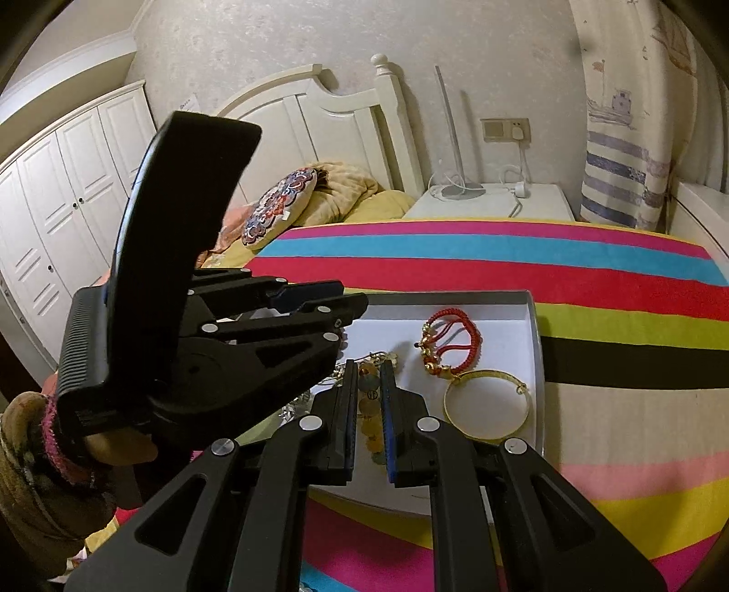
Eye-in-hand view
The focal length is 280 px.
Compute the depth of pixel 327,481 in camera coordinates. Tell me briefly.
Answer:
Pixel 327,481 is at a depth of 6.2 centimeters.
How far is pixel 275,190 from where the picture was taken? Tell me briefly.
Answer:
Pixel 275,190 appears at a camera distance of 103.2 centimeters.
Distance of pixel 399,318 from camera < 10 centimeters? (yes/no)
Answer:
No.
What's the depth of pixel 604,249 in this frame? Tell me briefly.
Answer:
Along the camera's viewing axis, pixel 604,249 is 25.2 centimeters out.
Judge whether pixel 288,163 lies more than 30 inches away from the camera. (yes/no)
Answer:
Yes.
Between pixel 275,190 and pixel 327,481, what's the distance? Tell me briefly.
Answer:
The actual distance between pixel 275,190 and pixel 327,481 is close to 114.6 centimeters.
